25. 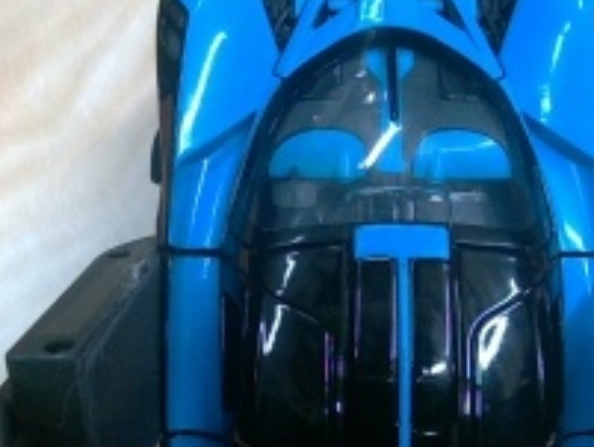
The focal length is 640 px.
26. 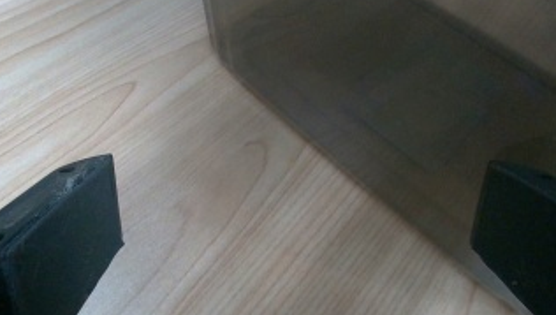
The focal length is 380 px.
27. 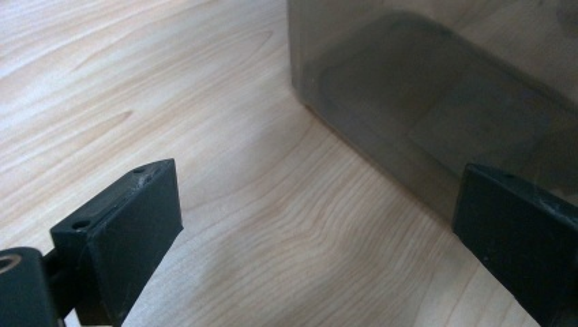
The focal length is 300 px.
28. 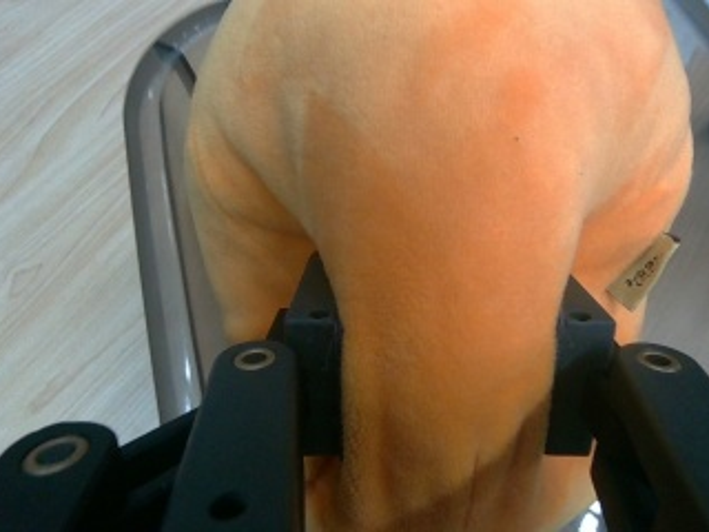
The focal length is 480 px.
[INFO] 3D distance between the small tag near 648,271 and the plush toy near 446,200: 2.6 in
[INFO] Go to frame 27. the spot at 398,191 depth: 5.5 in
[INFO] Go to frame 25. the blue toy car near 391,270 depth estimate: 3.0 in
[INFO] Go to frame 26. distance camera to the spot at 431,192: 4.8 in
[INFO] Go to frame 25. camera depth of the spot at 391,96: 3.4 in
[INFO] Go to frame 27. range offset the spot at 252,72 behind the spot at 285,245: 1.9 in
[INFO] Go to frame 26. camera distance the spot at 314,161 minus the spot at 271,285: 1.1 in
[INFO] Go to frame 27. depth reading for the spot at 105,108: 6.0 in
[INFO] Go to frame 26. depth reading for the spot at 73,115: 6.3 in
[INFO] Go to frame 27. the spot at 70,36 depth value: 6.9 in
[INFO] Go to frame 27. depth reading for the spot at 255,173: 5.5 in
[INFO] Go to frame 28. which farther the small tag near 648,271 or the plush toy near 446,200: the small tag
